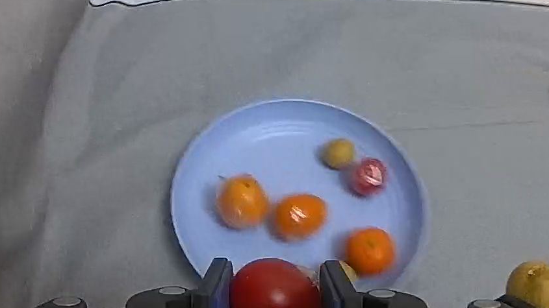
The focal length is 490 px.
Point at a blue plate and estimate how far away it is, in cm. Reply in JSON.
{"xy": [273, 141], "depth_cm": 41.3}
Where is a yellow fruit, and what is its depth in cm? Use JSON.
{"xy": [536, 281], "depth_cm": 15.7}
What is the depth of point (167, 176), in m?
0.389
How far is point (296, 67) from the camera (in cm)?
47.7
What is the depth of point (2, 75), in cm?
29.6
